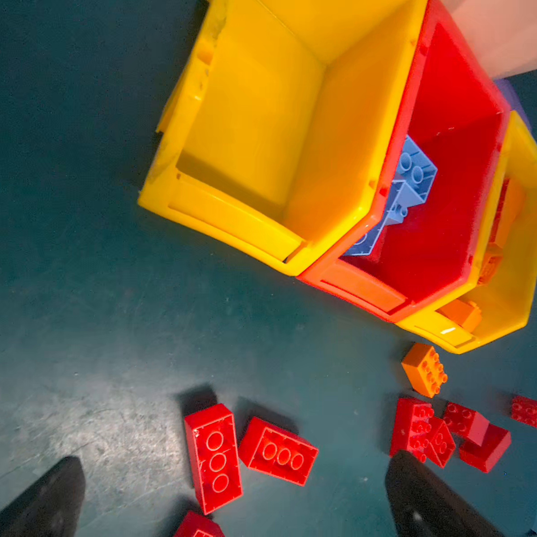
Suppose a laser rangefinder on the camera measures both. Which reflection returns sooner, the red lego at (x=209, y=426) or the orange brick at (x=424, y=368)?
The red lego
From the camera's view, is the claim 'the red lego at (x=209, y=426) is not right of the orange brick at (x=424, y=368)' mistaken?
No
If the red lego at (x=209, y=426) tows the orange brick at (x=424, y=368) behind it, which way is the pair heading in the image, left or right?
Left
